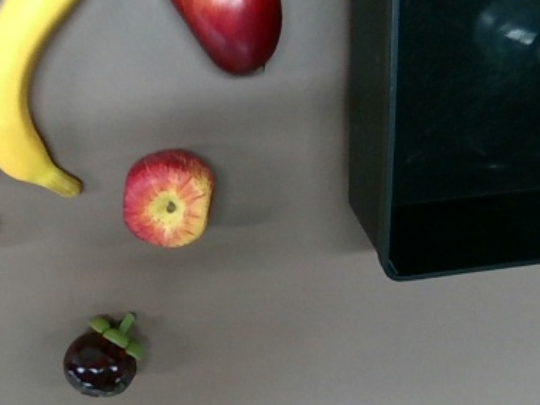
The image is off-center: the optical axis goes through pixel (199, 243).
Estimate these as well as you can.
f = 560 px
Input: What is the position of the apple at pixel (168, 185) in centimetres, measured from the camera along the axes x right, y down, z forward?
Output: (-2.2, -4.0, 38.9)
